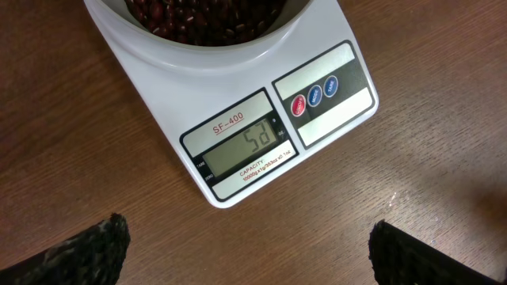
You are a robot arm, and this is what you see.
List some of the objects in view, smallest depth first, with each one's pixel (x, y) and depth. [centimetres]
1. white bowl: [114, 15], 13.9 cm
2. dark red bean: [139, 14], 17.6 cm
3. white digital kitchen scale: [240, 117], 17.6 cm
4. dark red bean: [150, 25], 17.7 cm
5. dark red bean: [170, 24], 17.8 cm
6. dark red bean: [169, 13], 17.8 cm
7. dark red bean: [161, 31], 17.8 cm
8. dark red bean: [188, 17], 18.0 cm
9. dark red bean: [200, 20], 18.2 cm

